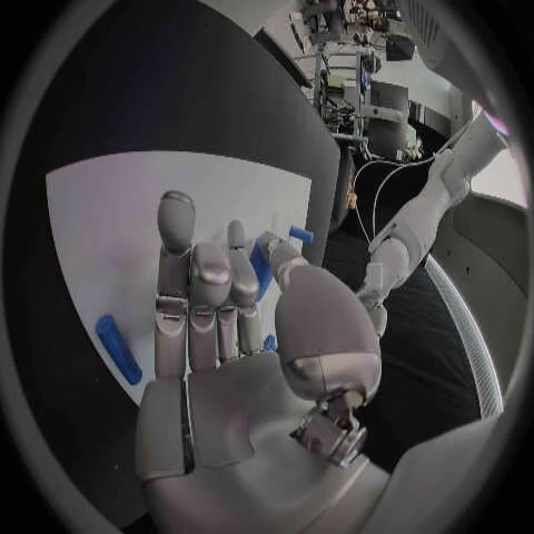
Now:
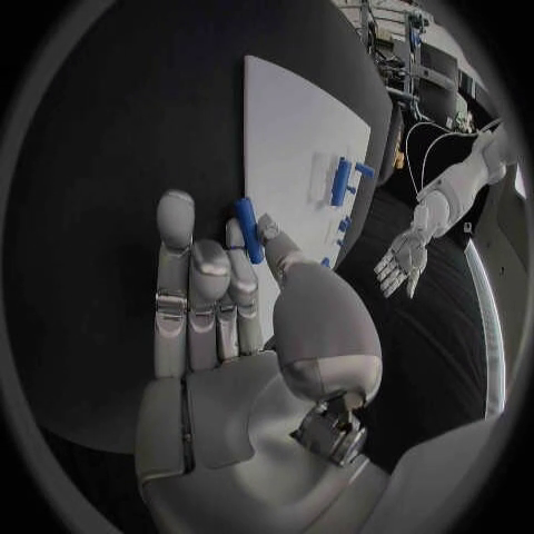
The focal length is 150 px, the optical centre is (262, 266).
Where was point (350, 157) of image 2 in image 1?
[281, 224]
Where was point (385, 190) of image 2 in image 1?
[340, 231]
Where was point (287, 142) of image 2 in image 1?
[143, 255]
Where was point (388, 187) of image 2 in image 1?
[343, 228]
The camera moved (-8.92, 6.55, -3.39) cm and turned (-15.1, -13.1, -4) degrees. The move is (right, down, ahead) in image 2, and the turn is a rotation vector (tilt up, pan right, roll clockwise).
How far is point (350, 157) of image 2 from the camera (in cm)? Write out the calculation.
Same point in image 1: (281, 224)
Lens distortion: too large to triangulate
Depth by eye ≈ 24.2 cm
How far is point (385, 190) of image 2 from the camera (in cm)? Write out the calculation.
Same point in image 1: (340, 231)
Lens distortion: too large to triangulate
Depth by eye ≈ 214.9 cm
